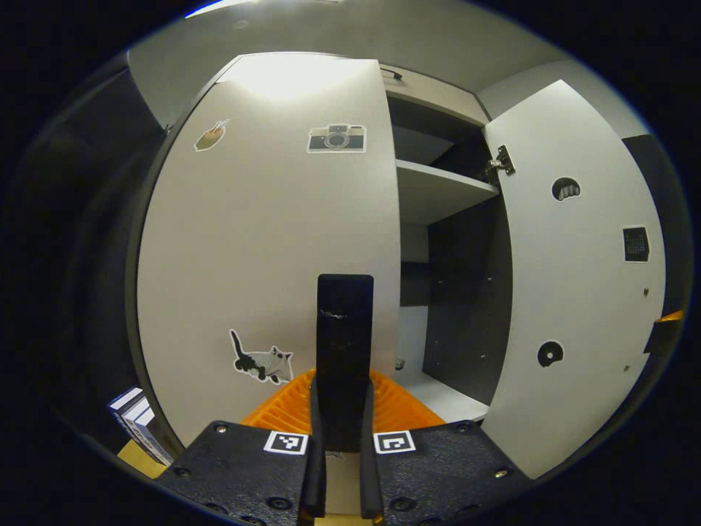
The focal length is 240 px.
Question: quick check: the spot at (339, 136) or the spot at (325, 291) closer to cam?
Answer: That would be the spot at (325, 291).

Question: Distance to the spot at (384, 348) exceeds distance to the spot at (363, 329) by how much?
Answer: The spot at (384, 348) is 0.040 meters farther back.

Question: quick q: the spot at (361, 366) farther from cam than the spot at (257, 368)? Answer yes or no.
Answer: No

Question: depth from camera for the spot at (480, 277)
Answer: 0.390 meters from the camera.

